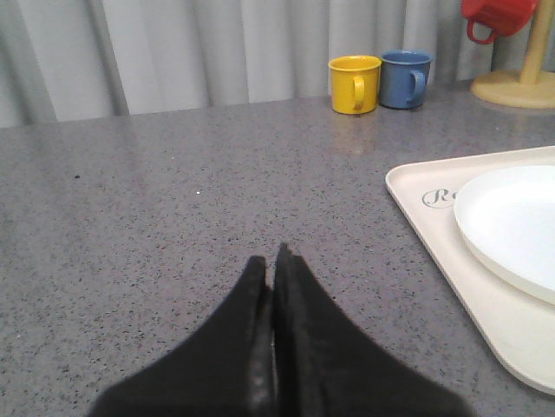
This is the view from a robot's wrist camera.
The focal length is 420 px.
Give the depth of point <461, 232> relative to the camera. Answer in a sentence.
From where the picture was taken, point <461, 232> is about 349 millimetres away.
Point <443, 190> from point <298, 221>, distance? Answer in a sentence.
Taking depth into account, point <443, 190> and point <298, 221> are 152 millimetres apart.
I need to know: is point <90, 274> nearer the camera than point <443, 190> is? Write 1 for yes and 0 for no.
1
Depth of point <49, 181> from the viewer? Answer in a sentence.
Point <49, 181> sits 523 millimetres from the camera.
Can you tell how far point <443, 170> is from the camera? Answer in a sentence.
Relative to the camera, point <443, 170> sits at a depth of 462 millimetres.
